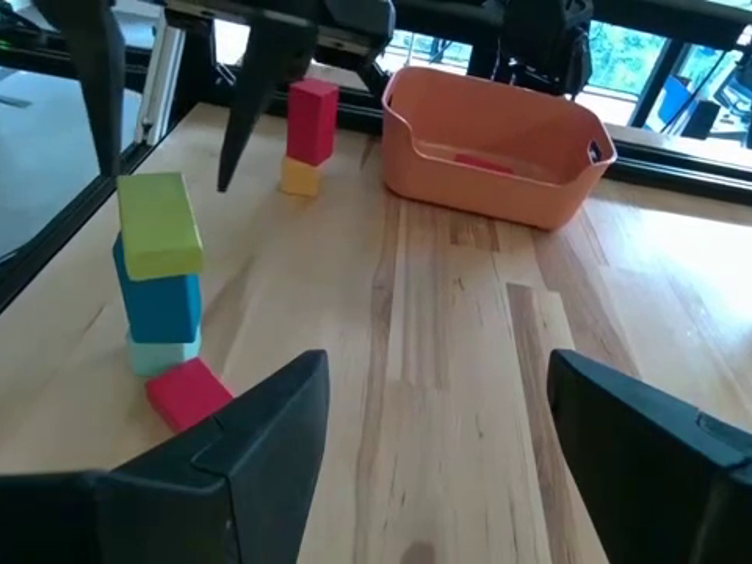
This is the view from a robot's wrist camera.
Turn the image a quarter turn counterclockwise. Which of the red block at (187,390) or the blue block at (162,301) would then be further right? the red block
To set a sponge in the opposite half of the image from the blue block at (162,301), should the robot put it in the right or left half? right
